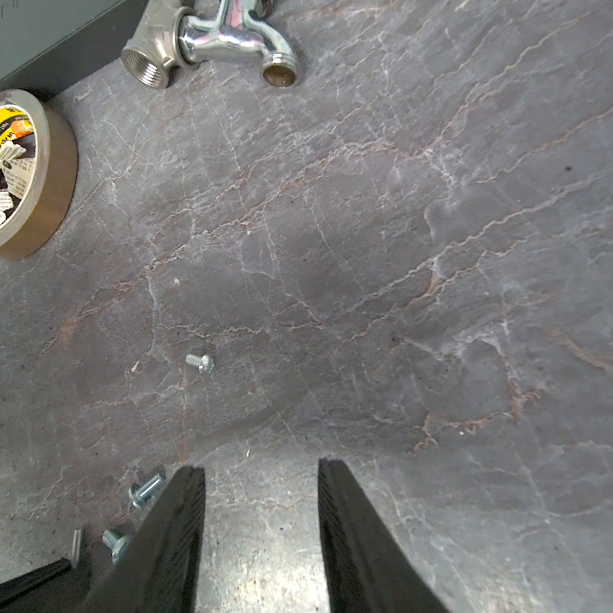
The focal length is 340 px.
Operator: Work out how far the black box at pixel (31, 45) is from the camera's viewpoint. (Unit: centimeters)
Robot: 21.7 cm
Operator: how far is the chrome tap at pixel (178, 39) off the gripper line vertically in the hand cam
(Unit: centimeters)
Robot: 12.0 cm up
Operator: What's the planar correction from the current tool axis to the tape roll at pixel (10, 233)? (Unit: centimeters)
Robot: 15.2 cm to the left and 2.7 cm up
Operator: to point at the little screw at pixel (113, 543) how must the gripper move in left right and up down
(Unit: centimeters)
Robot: 7.4 cm to the left and 9.0 cm down
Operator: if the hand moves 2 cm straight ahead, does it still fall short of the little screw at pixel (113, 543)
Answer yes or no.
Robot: yes
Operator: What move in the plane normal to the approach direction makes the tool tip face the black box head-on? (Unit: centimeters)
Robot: 14.8 cm to the left and 12.3 cm up
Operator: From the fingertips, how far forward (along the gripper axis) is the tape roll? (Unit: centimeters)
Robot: 13.6 cm
